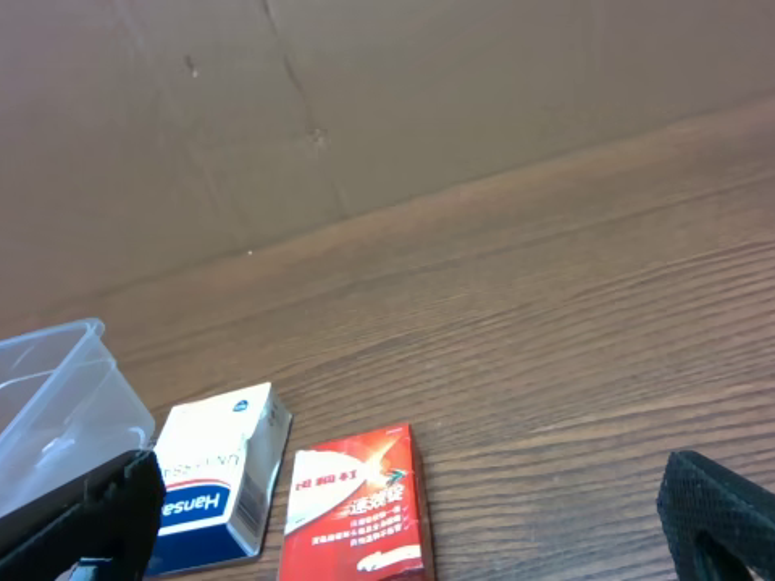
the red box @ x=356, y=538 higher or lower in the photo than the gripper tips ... lower
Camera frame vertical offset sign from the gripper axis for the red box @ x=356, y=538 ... down
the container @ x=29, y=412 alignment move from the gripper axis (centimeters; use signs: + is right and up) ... [-22.7, -12.7]
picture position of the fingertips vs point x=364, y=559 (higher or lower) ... higher
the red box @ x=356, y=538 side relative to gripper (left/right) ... left
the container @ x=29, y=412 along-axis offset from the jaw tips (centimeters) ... 18.1
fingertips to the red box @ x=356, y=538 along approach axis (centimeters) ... 10.6
